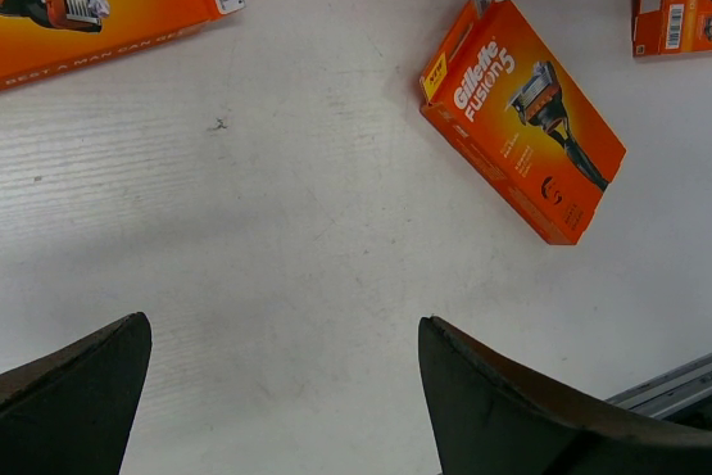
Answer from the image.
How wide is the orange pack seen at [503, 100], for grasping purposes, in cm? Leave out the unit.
10.5
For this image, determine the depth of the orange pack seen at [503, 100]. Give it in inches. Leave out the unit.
14.4
